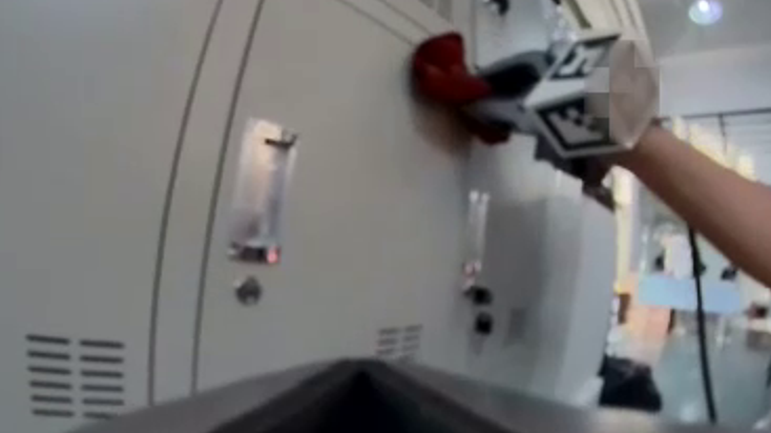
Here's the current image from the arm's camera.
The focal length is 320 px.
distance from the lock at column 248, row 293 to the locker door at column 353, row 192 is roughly 12.7 centimeters
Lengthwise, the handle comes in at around 11.0 centimeters.
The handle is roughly 4.1 centimeters across.
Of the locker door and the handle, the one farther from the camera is the locker door.
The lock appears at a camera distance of 23.2 centimeters.
